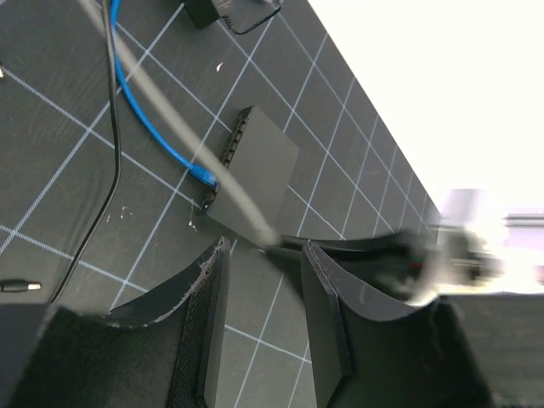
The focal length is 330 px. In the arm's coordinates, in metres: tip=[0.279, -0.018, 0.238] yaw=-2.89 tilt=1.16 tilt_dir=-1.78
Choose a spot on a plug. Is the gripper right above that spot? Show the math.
Plug: pixel (202, 174)
Going straight down, the gripper lands at: (92, 240)
Gap right in the picture ≈ 0.107 m
Gap up in the picture ≈ 0.073 m
Picture right, in the arm's axes = (cos(yaw), sin(yaw)) = (cos(-2.89), sin(-2.89)) = (-0.969, -0.249)
Picture up, in the arm's axes = (-sin(yaw), cos(yaw)) = (0.249, -0.969)
Move = gap right × picture right + gap up × picture up = 0.107 × (-0.969, -0.249) + 0.073 × (0.249, -0.969) = (-0.086, -0.097) m
New position = tip + move = (0.279, -0.018) + (-0.086, -0.097) = (0.193, -0.115) m
Distance to move = √((-0.086)² + (-0.097)²) = 0.130 m
Lined up (within 0.02 m)? 0.130 ≥ 0.02, so no
